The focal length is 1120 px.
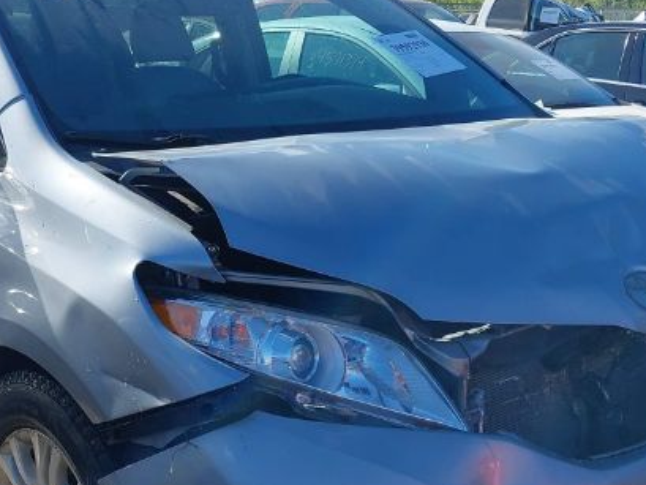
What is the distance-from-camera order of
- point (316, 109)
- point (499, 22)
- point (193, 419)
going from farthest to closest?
point (499, 22) → point (316, 109) → point (193, 419)

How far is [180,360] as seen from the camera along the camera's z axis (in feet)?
7.15

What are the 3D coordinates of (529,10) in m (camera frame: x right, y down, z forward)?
(3.22, -3.62, 18.05)

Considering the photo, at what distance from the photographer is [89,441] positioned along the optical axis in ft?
7.67

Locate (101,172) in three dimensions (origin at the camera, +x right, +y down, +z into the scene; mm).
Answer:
(-507, -159, 2560)

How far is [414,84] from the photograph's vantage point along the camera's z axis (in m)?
3.53

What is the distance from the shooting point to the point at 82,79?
2.93 meters

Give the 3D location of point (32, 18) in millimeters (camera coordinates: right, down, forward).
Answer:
(-786, -606, 3030)

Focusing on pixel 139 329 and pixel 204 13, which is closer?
pixel 139 329

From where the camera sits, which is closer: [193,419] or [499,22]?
[193,419]

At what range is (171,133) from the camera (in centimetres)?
291

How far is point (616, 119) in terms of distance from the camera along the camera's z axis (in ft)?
10.5

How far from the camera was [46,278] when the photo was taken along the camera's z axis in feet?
8.12

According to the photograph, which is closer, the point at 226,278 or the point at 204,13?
the point at 226,278

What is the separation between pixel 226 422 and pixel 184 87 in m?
1.30

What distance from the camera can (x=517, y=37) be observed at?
8.92 m

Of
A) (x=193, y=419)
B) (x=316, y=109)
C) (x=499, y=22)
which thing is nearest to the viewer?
(x=193, y=419)

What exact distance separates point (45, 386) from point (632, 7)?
41.3 meters

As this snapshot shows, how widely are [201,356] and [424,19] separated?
230 centimetres

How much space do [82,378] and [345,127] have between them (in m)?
1.16

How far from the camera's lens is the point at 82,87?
2.91 metres

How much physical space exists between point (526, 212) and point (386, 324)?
45 centimetres

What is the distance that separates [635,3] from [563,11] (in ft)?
83.6
